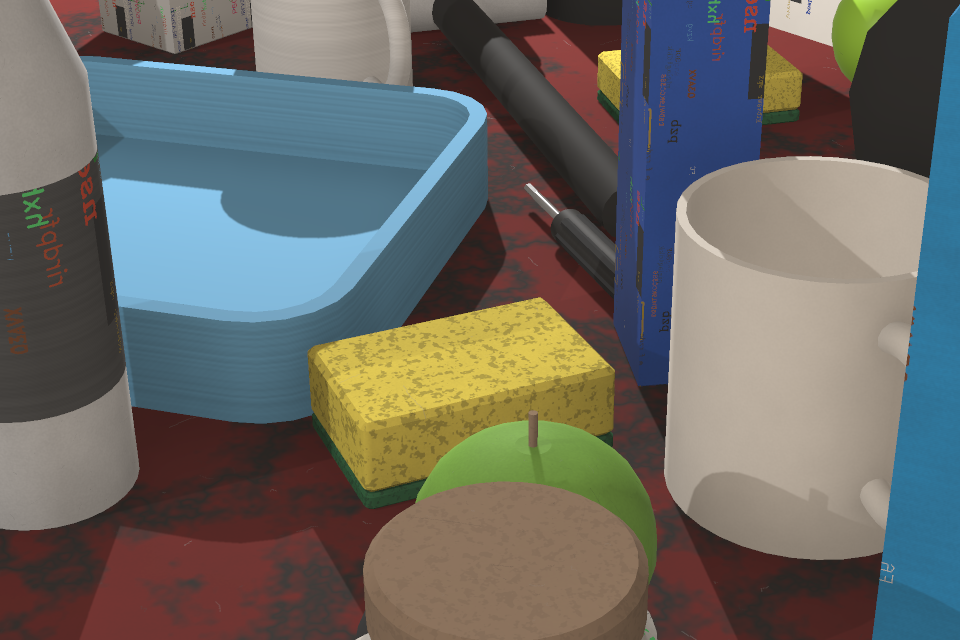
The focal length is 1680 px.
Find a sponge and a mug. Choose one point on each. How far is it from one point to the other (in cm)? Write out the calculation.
Sponge: at (450, 391), depth ≈ 53.9 cm
Mug: at (792, 351), depth ≈ 47.9 cm
Gap across the image ≈ 10.0 cm
Depth gap = 53.9 − 47.9 = 6.0 cm
Distance = √(gap across the image² + depth gap²) = √(10.0² + 6.0²) = 11.7 cm
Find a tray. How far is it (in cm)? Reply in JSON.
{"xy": [271, 222], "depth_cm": 72.1}
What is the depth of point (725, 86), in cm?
55.0
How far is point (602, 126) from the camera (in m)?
0.820
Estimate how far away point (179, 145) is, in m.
0.799
